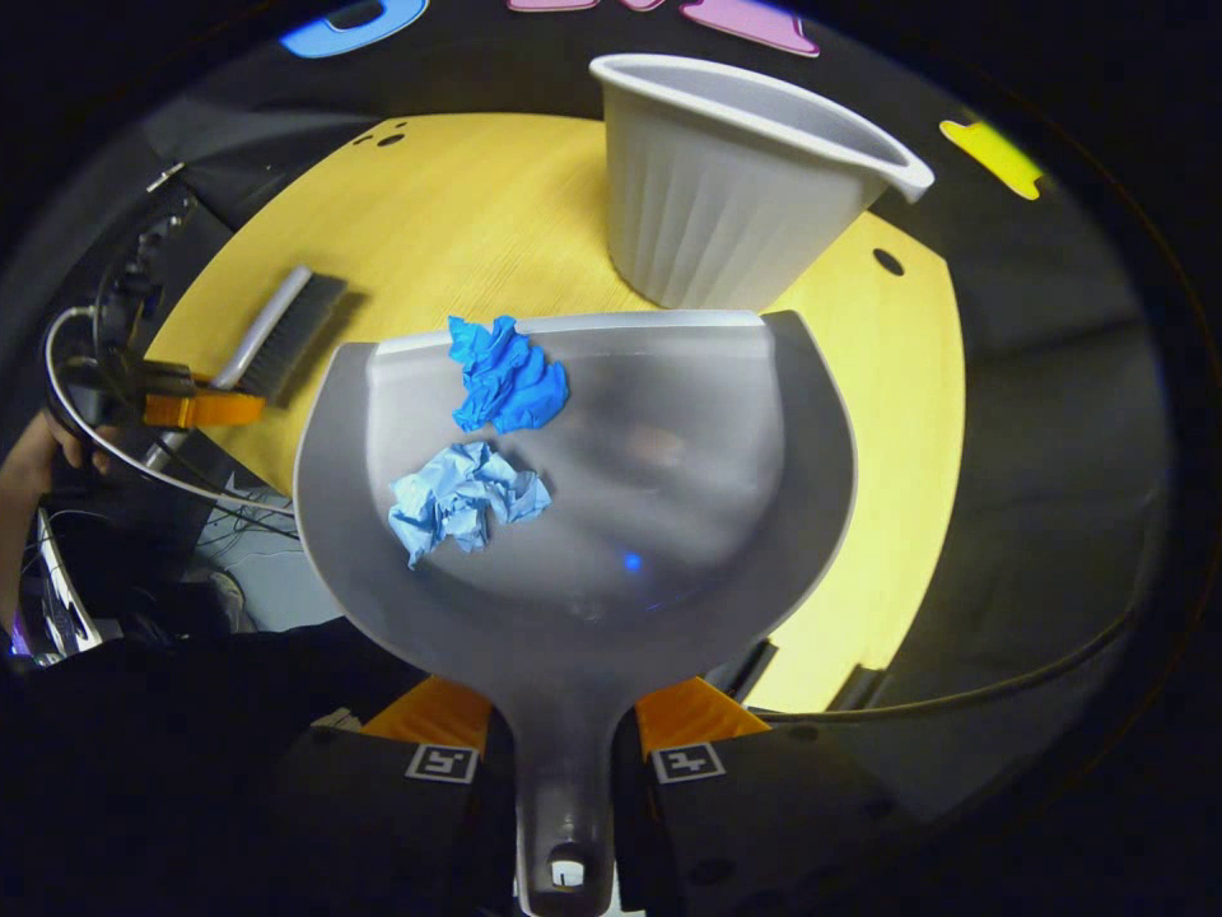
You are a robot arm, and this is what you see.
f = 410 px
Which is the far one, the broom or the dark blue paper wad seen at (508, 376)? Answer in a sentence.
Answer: The broom is deeper.
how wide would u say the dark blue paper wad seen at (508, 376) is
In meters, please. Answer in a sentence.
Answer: I'd say 0.041 metres.
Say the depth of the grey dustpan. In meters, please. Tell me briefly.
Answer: Approximately 0.143 metres.
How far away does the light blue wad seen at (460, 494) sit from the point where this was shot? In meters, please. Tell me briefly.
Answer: Roughly 0.149 metres from the viewpoint.
